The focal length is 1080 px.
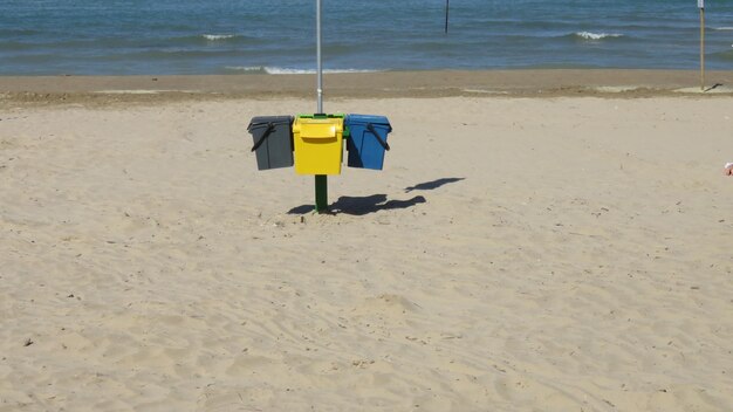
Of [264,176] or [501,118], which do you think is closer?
[264,176]

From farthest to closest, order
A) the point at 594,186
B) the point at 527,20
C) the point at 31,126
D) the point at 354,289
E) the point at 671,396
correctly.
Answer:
the point at 527,20, the point at 31,126, the point at 594,186, the point at 354,289, the point at 671,396

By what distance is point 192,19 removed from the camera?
36781 millimetres

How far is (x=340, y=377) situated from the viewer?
5.34 m

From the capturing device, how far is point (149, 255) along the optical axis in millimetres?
7730

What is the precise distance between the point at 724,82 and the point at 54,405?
697 inches

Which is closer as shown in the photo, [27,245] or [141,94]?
[27,245]

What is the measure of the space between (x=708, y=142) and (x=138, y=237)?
755cm

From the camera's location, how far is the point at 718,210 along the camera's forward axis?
923 cm

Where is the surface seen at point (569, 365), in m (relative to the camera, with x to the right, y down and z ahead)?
(1.05, 0.83, 5.57)

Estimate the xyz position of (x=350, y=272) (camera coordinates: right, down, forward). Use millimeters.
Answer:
(-107, 450, 7309)

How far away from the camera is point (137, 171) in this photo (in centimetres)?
1100

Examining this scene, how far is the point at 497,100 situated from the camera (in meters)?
17.0

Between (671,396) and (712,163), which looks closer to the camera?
(671,396)

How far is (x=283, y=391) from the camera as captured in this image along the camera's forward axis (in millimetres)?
5156

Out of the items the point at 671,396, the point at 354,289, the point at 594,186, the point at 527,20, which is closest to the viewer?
the point at 671,396

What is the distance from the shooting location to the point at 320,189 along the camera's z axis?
891 centimetres

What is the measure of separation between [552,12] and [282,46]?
14984mm

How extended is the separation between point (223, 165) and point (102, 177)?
1302mm

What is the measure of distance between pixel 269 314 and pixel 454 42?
23.7 metres

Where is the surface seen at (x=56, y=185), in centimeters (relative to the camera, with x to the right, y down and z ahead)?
(-294, -19, 1020)

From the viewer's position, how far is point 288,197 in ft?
32.0

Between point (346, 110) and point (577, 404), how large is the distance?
37.2 ft
